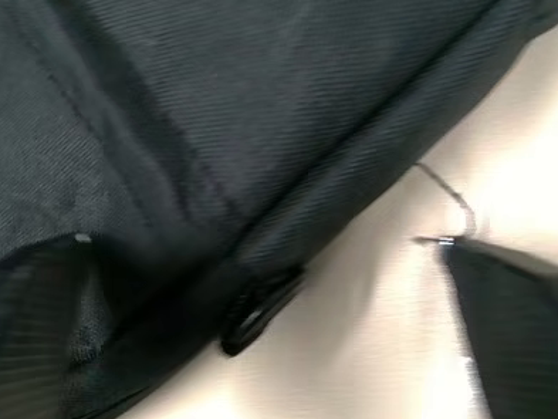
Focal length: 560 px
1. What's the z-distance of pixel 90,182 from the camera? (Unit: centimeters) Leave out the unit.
10.2
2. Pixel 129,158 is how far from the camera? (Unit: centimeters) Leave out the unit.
9.7
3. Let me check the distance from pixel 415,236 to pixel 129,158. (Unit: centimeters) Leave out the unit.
5.7
